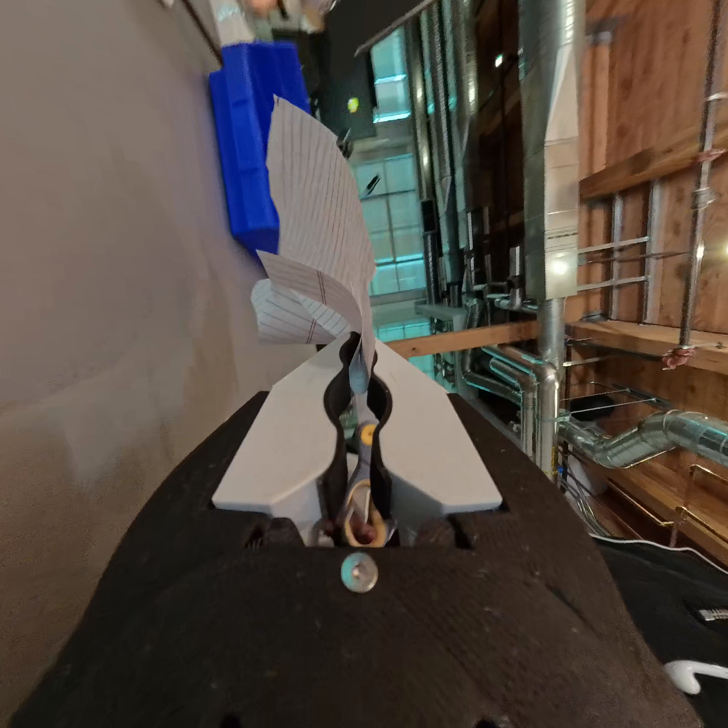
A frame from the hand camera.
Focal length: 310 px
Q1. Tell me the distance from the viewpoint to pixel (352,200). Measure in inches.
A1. 4.1 in

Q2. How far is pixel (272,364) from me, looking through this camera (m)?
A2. 0.413 m

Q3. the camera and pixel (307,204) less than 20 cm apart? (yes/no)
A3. yes

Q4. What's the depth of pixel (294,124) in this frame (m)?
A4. 0.096 m

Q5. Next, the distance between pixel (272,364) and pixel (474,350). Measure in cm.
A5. 433.8 cm

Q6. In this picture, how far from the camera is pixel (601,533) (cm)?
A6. 264.5 cm

